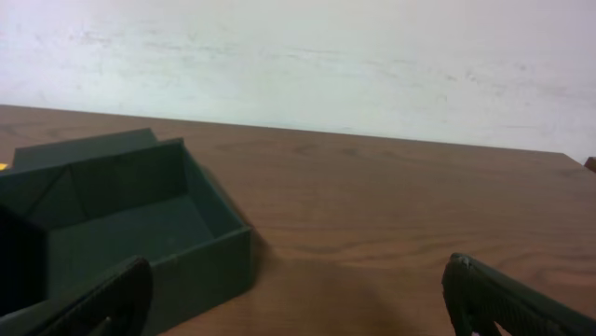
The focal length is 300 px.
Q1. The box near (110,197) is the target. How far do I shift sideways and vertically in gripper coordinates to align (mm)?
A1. Left by 214mm, then down by 104mm.

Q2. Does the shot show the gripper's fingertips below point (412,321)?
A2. No.

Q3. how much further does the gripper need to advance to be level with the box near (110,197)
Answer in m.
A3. Around 0.226m.

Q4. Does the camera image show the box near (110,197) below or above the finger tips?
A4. Above.

